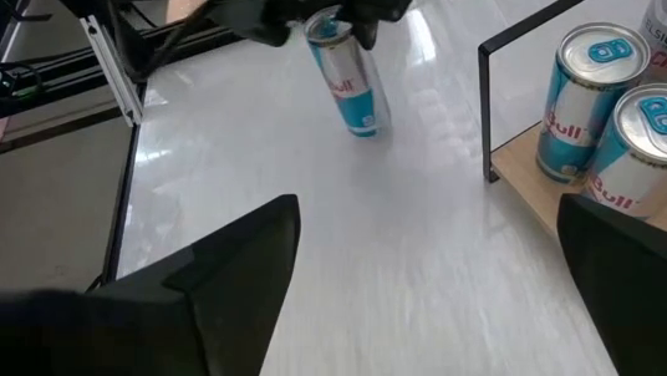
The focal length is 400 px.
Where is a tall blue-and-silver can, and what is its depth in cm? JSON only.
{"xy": [345, 60], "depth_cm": 36.3}
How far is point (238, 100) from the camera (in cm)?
54.6
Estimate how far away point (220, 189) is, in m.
0.472
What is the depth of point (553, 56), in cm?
47.6
